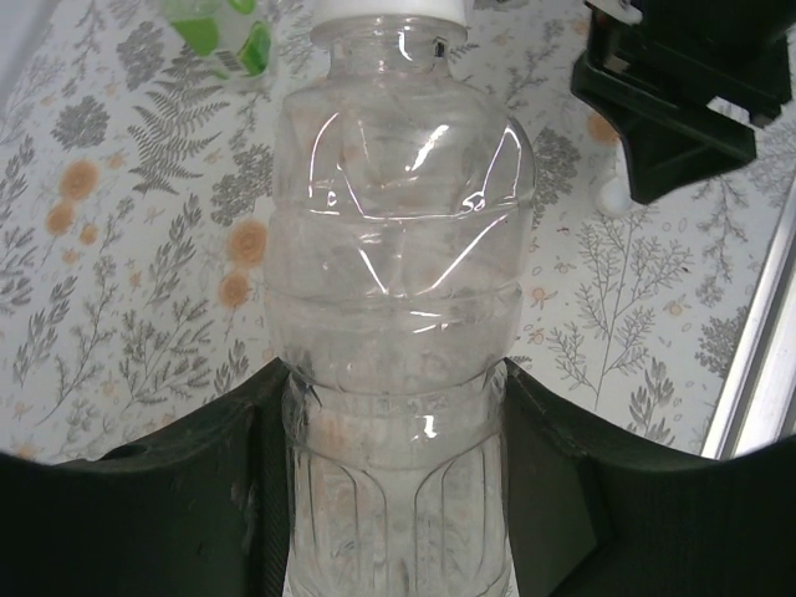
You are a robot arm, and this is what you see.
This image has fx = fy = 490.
What's the straight-line gap from fingertip to the bottle at column 404, row 173? Round it.
Answer:
7 cm
